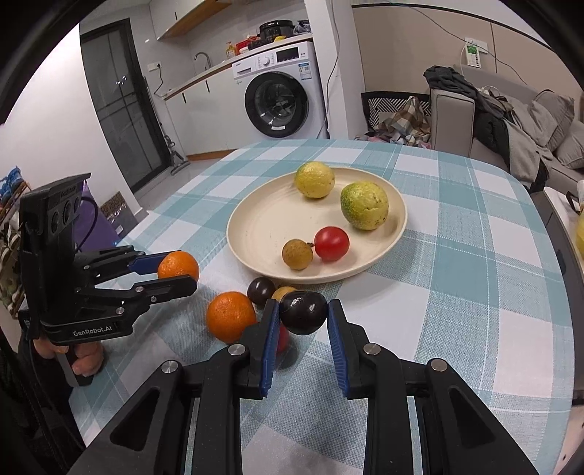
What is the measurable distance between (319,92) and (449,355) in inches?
61.61

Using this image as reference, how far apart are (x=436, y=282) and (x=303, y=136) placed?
1.594 m

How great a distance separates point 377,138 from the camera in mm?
1557

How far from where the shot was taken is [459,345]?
0.468 feet

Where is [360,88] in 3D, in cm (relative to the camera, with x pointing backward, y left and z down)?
(-139.0, -46.1, -130.3)

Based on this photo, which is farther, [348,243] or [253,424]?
[348,243]

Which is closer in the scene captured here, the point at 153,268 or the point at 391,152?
the point at 153,268

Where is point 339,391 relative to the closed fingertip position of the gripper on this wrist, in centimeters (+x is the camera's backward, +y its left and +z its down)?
(-1.4, -2.7, 6.8)

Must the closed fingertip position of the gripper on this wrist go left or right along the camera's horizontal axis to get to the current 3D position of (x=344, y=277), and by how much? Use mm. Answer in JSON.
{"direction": "right", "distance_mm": 36}

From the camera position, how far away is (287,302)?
124 millimetres

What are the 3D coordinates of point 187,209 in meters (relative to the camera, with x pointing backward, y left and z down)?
(-0.392, 0.226, -0.084)

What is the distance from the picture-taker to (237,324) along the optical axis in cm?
17.1

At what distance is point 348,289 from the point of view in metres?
0.206

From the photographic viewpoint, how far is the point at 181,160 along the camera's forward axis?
7.750 ft

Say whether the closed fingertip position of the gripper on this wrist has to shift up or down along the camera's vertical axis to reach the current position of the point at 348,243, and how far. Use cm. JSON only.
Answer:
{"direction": "up", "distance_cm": 4.5}

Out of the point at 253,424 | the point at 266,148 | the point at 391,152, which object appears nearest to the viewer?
the point at 253,424

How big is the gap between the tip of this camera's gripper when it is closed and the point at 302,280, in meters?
0.061

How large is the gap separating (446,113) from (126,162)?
2.912 m

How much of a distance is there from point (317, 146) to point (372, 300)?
42.4cm

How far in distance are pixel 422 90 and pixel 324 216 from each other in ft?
6.228

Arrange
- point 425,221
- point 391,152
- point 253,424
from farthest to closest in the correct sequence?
point 391,152 > point 425,221 > point 253,424

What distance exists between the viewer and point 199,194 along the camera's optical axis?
42.8cm

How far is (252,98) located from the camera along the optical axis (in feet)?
4.455

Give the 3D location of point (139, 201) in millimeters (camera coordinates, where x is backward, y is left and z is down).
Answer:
(-1994, 1844, -571)

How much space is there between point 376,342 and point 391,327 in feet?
0.062

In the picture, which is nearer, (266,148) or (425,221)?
(425,221)

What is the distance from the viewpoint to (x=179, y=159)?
7.707ft
